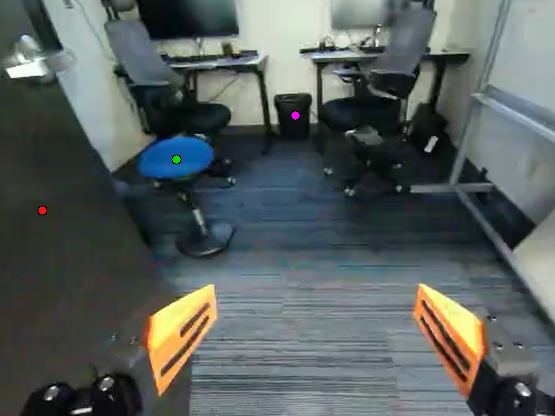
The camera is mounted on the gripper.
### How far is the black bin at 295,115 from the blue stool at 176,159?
roughly 178.6 centimetres

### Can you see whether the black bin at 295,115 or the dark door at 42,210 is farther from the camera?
the black bin

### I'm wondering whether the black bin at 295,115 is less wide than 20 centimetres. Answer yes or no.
no

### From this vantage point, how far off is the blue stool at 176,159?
roughly 118.6 centimetres

